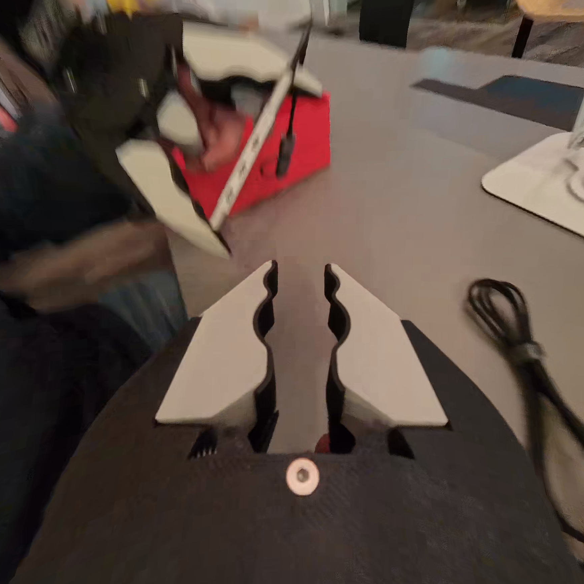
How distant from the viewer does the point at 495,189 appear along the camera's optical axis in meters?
0.329

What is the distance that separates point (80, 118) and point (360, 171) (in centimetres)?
36.4

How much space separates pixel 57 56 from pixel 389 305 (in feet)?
1.005

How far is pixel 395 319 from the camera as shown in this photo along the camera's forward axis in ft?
0.304

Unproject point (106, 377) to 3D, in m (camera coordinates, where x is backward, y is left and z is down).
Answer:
(-0.290, 0.191, 0.090)

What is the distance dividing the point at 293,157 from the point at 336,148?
4.81 inches

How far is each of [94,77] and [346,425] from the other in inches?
9.29

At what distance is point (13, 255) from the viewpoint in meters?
0.338

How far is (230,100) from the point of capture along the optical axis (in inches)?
8.23

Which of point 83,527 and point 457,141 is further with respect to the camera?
point 457,141

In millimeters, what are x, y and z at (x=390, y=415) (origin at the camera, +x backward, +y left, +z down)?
(-63, -24, 29)

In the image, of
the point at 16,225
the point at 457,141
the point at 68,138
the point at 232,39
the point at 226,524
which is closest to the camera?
the point at 226,524

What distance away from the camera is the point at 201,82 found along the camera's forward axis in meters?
0.181

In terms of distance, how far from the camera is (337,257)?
1.100 feet

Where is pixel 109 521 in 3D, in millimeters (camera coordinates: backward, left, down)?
(-45, 29, 37)

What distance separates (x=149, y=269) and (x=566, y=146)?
1.688 m

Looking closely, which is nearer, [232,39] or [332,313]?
[332,313]

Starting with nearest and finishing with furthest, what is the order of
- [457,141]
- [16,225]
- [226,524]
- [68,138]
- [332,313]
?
[226,524]
[332,313]
[68,138]
[16,225]
[457,141]

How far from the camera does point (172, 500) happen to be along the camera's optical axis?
0.047 meters

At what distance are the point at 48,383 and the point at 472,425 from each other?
0.315 meters

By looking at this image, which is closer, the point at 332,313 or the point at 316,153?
the point at 332,313

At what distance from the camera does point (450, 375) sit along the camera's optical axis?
0.237 ft

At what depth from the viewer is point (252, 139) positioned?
0.170 metres
